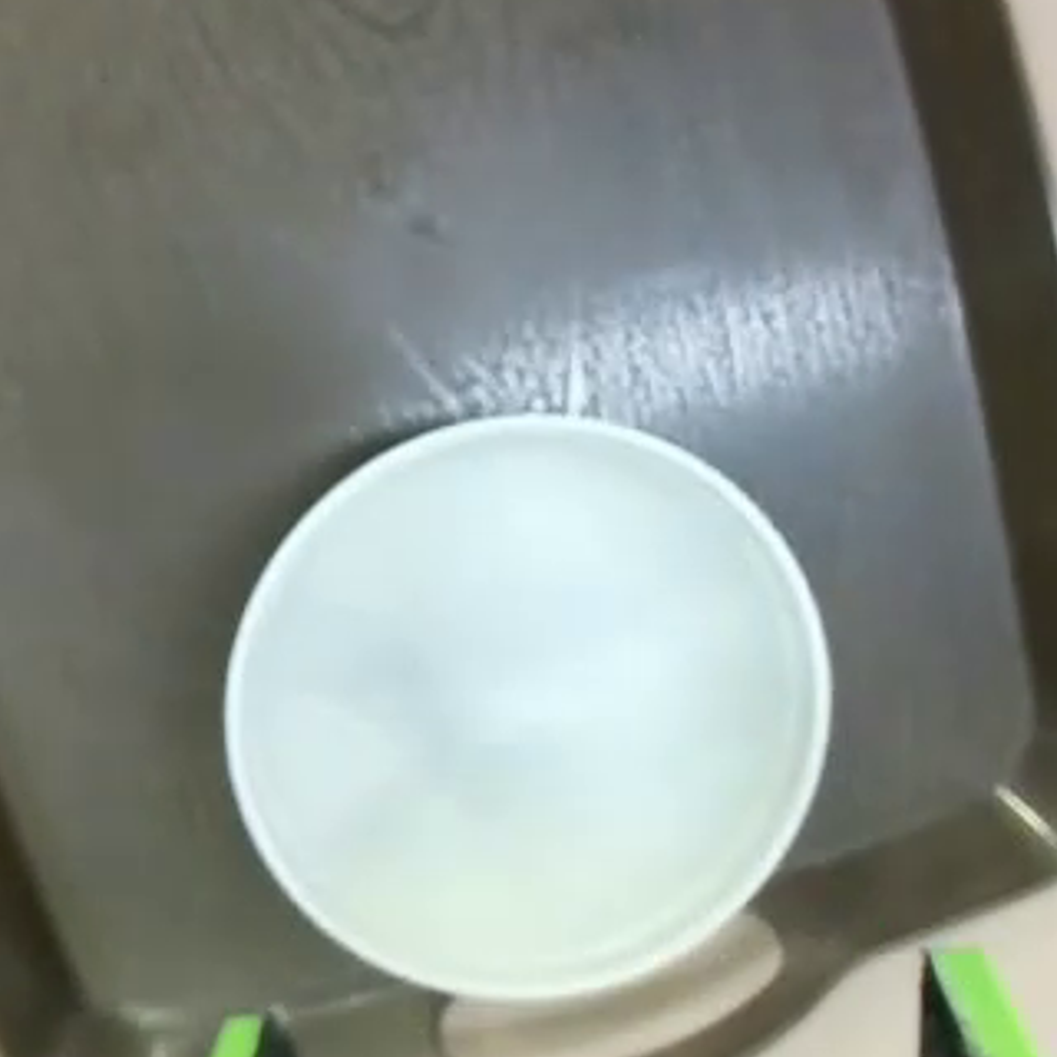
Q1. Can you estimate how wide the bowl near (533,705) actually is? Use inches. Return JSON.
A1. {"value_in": 4.5}

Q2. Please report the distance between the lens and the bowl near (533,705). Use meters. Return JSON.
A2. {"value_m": 0.263}

